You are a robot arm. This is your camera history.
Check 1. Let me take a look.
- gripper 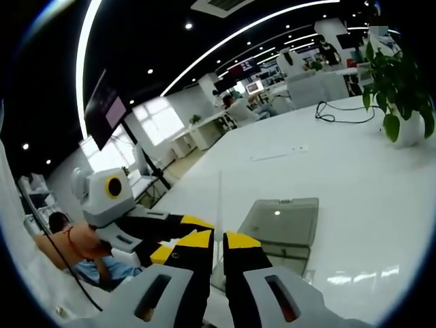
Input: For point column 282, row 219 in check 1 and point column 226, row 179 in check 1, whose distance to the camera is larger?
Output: point column 226, row 179 in check 1
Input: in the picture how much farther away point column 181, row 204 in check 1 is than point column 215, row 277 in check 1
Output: 39.6 cm
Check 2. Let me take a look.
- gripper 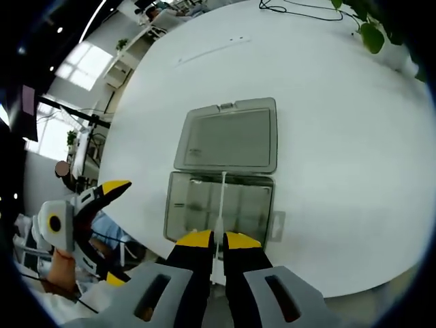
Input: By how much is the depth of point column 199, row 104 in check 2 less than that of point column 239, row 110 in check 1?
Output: 162.3 cm
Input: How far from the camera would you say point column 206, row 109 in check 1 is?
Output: 641.9 cm
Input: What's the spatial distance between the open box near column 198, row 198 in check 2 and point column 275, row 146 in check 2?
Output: 15.3 cm
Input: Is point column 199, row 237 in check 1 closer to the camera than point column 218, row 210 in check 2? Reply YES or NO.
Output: YES
